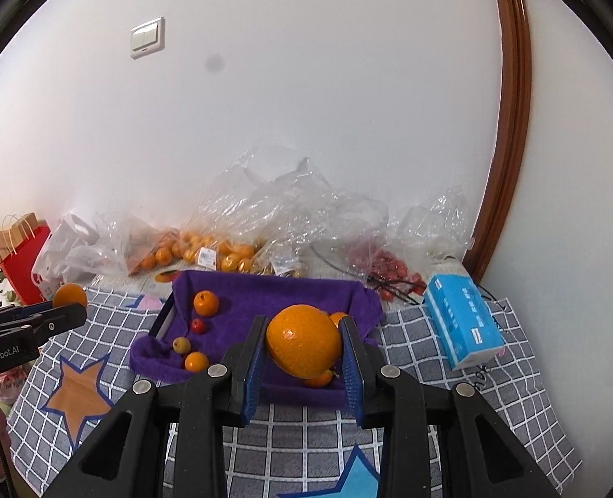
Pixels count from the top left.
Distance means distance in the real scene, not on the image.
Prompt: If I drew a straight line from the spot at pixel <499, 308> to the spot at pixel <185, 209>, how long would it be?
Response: 737 millimeters

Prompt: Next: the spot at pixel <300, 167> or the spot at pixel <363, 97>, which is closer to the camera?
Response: The spot at pixel <363, 97>

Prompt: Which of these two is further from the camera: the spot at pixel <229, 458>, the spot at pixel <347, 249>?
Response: The spot at pixel <347, 249>

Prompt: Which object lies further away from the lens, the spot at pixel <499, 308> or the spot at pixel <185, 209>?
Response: The spot at pixel <185, 209>

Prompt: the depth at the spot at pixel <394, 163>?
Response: 486 millimeters

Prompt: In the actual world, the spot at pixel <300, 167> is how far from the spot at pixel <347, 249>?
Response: 201 millimeters

